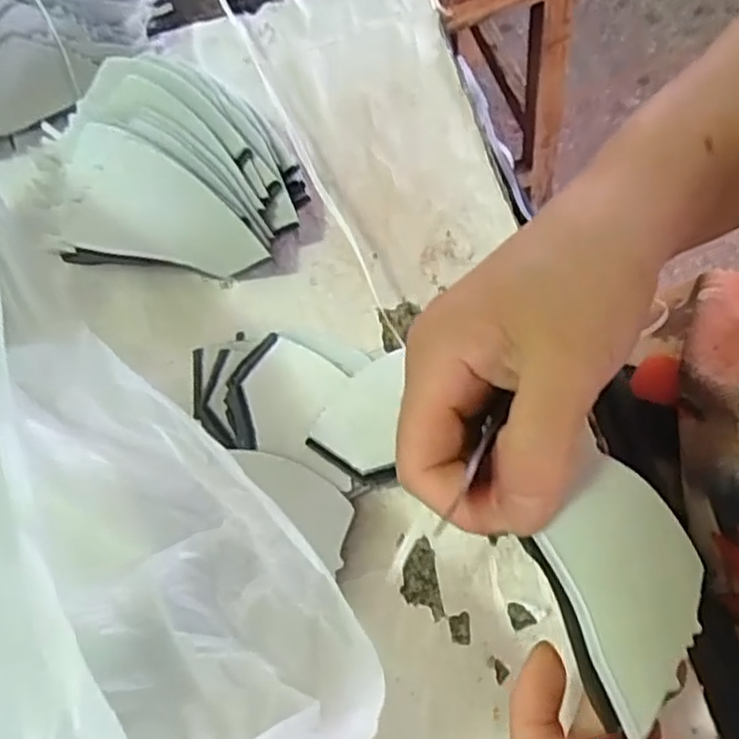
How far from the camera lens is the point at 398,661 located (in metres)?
0.28

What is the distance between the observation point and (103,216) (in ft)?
1.18

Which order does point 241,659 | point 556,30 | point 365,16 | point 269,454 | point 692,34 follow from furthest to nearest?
point 692,34 → point 556,30 → point 365,16 → point 269,454 → point 241,659

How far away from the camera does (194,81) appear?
0.36m

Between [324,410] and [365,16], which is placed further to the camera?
[365,16]

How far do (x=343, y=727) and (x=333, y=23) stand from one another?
1.261 ft

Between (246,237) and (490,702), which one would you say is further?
(246,237)

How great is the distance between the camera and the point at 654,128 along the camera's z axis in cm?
24.6

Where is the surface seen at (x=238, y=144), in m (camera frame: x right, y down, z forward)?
(-0.056, -0.096, 0.346)

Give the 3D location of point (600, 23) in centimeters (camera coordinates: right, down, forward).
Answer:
(44.1, -63.5, 141.8)

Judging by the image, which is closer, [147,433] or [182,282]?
[147,433]

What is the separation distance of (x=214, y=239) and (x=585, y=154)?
102.1cm

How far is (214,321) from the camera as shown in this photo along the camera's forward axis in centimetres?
37.3

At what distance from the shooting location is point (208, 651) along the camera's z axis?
0.20 m

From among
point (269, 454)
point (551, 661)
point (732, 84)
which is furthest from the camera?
point (269, 454)

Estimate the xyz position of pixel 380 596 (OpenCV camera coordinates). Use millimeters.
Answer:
(5, 99, 298)

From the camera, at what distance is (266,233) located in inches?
14.16

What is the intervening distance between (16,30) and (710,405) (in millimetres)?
400

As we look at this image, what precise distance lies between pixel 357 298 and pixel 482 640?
17.5cm

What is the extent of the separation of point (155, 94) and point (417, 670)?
0.885 feet

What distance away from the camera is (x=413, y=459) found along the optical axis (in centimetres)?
22.4

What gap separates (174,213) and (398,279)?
10.6cm

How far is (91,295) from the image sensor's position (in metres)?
0.38
